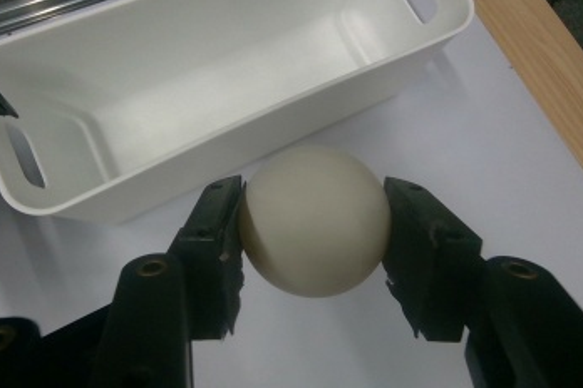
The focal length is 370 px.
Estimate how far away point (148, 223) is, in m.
0.268
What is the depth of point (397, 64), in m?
0.218
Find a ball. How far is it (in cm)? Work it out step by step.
Position in the image: (314, 208)
Endpoints: (261, 168), (367, 275)
Apparent size = √((367 − 261)² + (275 − 168)²) = 151 px
Actual size ≈ 3.9 cm
Depth = focal length × actual size / apparent size = 370 × 3.9 / 151 = 9.6 cm
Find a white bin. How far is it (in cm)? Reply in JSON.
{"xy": [166, 84], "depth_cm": 28.8}
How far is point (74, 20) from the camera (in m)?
0.196
